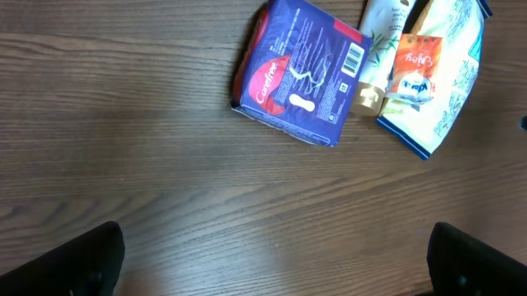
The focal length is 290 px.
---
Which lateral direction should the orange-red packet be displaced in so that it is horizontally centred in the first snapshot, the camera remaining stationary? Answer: left
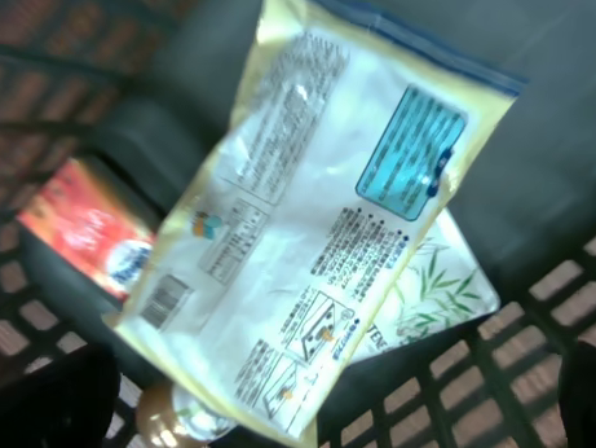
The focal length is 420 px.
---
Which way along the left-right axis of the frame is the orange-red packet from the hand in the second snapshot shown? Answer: left
